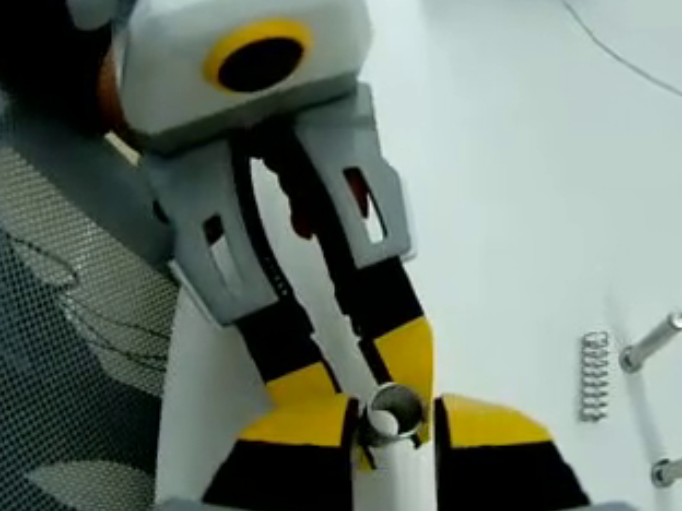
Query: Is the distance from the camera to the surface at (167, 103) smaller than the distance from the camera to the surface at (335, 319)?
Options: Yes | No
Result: Yes
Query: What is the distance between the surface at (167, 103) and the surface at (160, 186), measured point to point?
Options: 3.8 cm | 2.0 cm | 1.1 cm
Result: 3.8 cm
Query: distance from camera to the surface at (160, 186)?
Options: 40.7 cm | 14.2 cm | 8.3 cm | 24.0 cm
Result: 14.2 cm
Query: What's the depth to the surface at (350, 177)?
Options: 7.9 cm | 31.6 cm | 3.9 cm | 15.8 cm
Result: 15.8 cm
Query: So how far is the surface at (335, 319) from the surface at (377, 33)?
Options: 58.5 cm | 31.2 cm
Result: 31.2 cm
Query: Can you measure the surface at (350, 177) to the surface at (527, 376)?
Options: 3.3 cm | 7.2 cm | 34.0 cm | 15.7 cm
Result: 15.7 cm
